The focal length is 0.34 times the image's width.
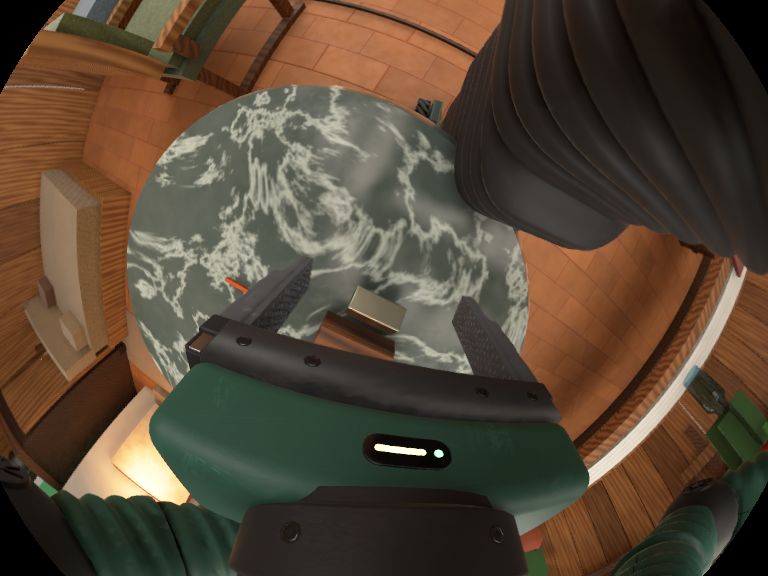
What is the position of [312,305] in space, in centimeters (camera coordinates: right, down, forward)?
(-15.4, 3.8, 54.3)

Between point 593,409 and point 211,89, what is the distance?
4.08 meters

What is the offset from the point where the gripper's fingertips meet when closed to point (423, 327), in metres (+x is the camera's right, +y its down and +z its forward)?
(0.085, 0.083, 0.369)

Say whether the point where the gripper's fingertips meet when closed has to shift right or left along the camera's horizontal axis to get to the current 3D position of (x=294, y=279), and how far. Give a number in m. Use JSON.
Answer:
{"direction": "left", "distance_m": 0.052}

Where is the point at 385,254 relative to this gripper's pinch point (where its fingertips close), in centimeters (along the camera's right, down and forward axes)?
(0.2, -6.8, 31.2)

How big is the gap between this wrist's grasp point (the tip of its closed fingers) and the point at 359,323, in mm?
381

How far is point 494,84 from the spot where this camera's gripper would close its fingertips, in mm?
249

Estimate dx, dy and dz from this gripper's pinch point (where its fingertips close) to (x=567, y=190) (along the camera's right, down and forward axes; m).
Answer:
(0.227, -0.124, 0.064)

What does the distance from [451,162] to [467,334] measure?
38.0 centimetres

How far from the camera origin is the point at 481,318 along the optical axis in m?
0.15

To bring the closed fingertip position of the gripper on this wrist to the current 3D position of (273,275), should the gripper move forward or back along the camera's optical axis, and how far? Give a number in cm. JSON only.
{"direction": "back", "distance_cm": 5.2}

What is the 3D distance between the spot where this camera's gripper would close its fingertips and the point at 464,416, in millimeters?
131

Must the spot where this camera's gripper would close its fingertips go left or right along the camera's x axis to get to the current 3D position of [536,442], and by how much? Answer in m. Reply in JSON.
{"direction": "right", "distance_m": 0.039}

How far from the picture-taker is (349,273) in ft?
1.69

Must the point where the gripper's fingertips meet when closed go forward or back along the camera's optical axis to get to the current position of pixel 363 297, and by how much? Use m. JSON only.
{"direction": "forward", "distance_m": 0.271}

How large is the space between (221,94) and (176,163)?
3.609 feet

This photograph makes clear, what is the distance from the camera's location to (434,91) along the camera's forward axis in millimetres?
1011

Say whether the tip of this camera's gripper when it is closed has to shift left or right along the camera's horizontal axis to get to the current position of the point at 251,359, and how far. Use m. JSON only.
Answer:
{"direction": "left", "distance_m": 0.035}

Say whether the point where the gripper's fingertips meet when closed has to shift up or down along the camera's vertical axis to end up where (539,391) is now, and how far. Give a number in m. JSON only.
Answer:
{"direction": "down", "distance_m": 0.034}

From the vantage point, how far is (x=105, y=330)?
1.33 meters
